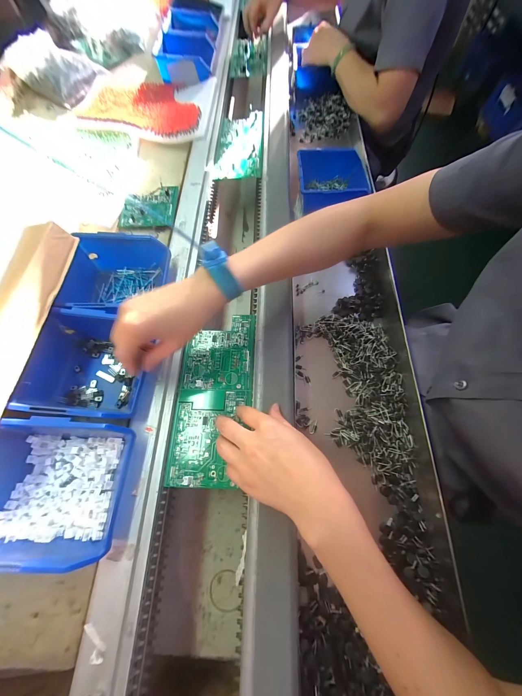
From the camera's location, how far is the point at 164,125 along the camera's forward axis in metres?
0.55

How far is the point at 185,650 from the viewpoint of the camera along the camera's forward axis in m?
0.30

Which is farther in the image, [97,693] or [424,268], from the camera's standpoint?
[424,268]

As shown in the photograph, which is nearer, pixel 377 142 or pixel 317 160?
pixel 317 160

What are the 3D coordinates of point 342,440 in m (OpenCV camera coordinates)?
(0.108, 0.123, 0.331)

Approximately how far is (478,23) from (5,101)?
7.606 ft

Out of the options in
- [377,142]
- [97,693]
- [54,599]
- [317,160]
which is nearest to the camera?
[97,693]

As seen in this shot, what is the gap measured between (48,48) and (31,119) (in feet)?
0.93

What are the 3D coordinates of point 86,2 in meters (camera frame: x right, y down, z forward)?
(-0.515, -1.019, 0.730)

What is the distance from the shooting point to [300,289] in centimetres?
42.3

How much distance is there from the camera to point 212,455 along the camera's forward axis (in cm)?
28.8

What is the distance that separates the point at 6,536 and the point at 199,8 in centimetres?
114.1

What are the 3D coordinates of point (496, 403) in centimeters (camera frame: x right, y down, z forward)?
(21.1, 5.0, 22.1)

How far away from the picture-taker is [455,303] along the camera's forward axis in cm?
41.1

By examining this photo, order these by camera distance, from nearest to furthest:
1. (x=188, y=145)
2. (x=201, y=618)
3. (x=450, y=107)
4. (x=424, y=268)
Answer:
(x=201, y=618)
(x=424, y=268)
(x=188, y=145)
(x=450, y=107)

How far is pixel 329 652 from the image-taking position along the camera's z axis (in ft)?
0.81

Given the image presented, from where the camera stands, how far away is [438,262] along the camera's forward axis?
39.1 cm

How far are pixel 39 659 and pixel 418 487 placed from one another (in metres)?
0.42

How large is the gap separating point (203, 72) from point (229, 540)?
96.2 centimetres

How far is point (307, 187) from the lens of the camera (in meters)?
0.51

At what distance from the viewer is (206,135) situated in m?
0.51

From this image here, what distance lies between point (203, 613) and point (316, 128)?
3.023 ft

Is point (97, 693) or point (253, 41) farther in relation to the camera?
point (253, 41)
